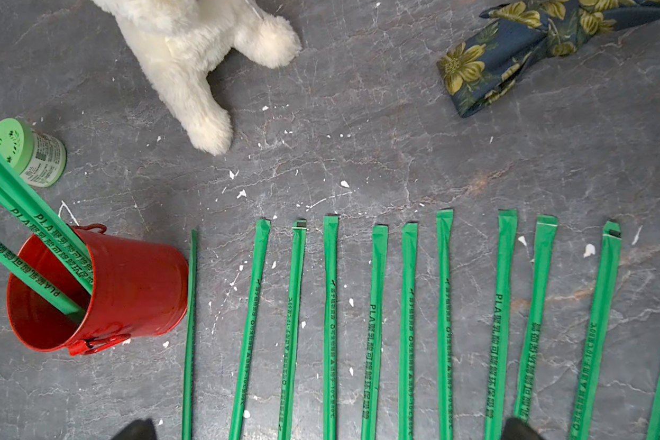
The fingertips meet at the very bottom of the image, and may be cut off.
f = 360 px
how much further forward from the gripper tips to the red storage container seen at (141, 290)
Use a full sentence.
Ignoring sideways offset, the red storage container seen at (141, 290) is ahead of the fingertips along the tool axis by 200 millimeters.

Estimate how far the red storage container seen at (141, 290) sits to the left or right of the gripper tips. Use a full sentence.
For the fingers to line up with the red storage container seen at (141, 290), the hand should shift 173 millimeters to the left.

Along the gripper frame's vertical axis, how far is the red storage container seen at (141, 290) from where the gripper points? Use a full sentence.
The up/down move of the end effector in its own frame that lines it up with the red storage container seen at (141, 290) is 96 millimeters down.

